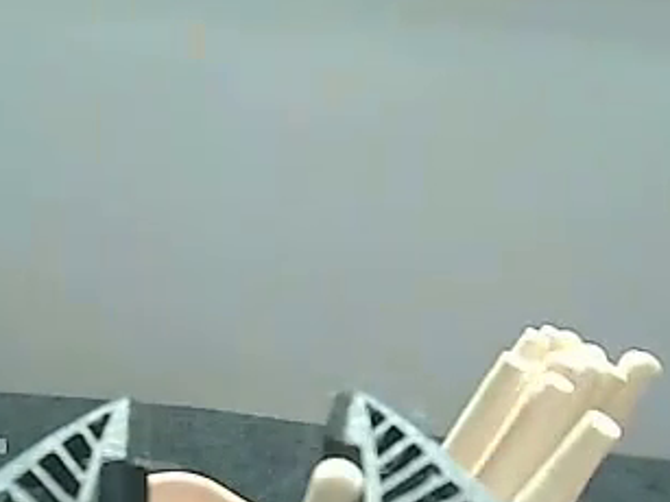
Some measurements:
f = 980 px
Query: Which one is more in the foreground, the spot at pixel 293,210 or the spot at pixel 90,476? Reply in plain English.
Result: The spot at pixel 90,476 is the nearer one.
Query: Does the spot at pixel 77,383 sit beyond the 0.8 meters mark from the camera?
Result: no
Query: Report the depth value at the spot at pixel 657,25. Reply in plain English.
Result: Around 0.503 meters.
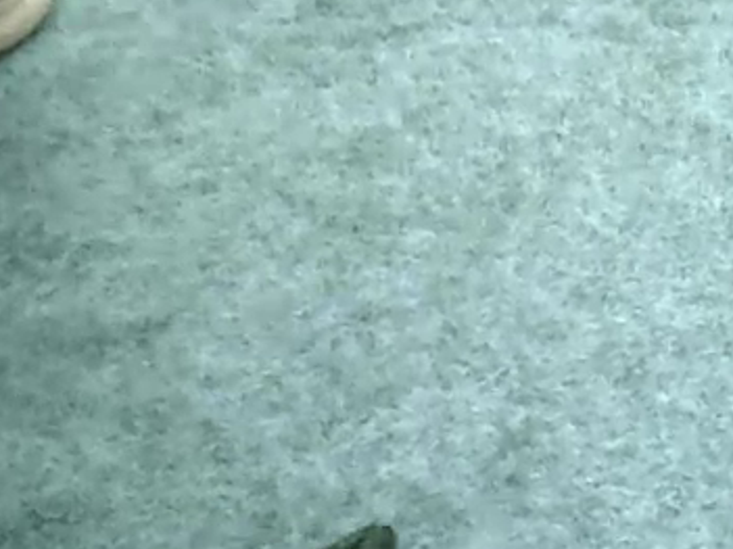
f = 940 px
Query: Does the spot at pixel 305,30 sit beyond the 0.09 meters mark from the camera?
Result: yes
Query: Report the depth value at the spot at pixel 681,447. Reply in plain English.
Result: Around 0.163 meters.
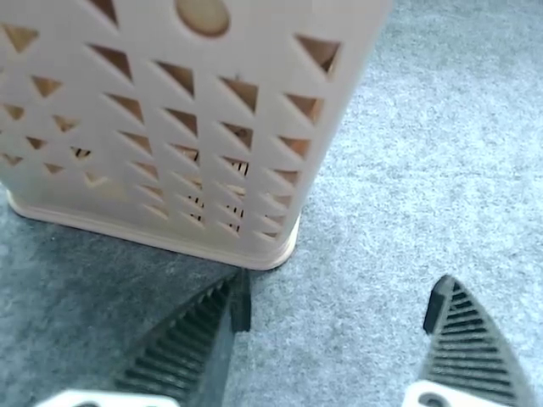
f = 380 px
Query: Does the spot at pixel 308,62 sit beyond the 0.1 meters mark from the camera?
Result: no
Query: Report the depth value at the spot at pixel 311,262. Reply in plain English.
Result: Around 0.191 meters.
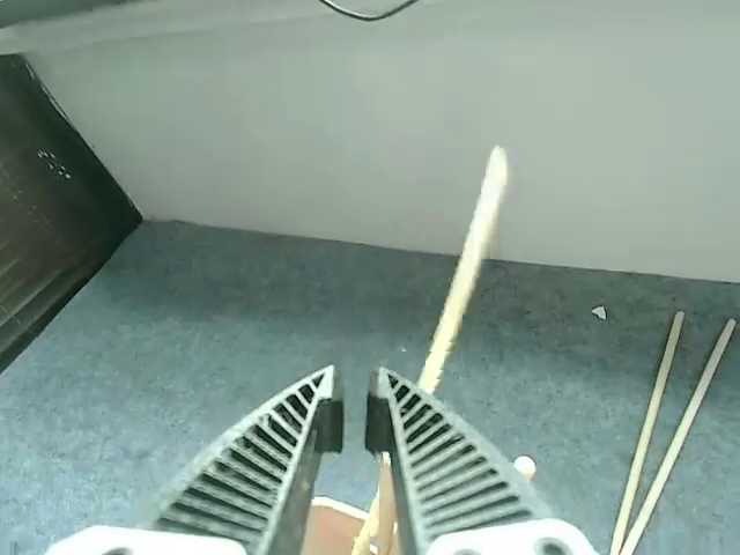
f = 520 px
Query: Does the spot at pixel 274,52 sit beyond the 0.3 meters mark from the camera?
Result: yes
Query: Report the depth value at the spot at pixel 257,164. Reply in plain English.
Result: Around 0.531 meters.
